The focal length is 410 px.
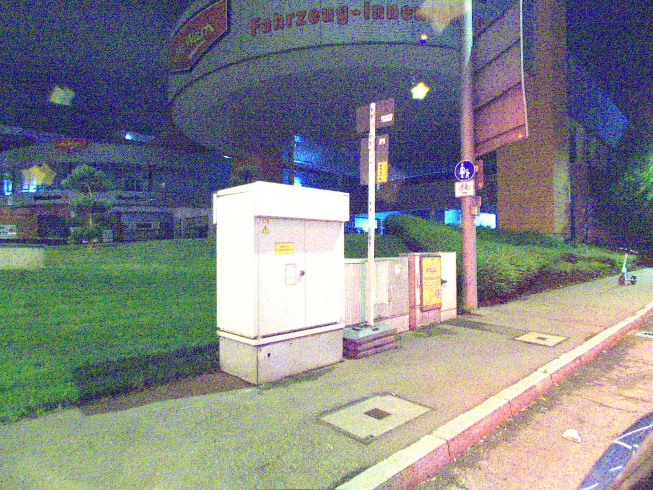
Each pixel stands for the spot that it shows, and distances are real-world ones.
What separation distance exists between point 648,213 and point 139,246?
32450 millimetres

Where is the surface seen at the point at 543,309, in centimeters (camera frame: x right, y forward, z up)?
(437, 852, -125)

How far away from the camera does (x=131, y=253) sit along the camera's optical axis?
34.5 ft

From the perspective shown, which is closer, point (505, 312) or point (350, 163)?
point (505, 312)

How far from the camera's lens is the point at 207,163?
52437mm

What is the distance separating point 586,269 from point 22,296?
19.4 metres

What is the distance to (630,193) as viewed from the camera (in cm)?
2977

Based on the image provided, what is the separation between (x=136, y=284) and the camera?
6.69 meters

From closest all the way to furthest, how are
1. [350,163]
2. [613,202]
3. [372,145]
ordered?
1. [372,145]
2. [613,202]
3. [350,163]

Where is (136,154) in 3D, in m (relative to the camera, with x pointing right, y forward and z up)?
(-22.78, 47.17, 10.39)

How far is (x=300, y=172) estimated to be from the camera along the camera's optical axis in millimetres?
64567

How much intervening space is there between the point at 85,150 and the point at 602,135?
54796mm

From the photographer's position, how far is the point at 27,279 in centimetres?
576

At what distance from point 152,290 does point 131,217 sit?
63.9m

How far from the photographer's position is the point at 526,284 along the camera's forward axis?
12.1 meters

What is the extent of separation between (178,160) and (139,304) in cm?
4805

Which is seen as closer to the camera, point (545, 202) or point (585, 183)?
point (545, 202)

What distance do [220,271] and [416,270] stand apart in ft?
11.6

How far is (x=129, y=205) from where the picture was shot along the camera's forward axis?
5594 cm

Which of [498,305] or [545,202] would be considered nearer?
[498,305]

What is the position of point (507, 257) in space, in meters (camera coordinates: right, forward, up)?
(4.68, 10.82, -0.31)

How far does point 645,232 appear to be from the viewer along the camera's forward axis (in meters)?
30.4

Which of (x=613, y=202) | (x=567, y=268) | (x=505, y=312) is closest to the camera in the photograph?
(x=505, y=312)
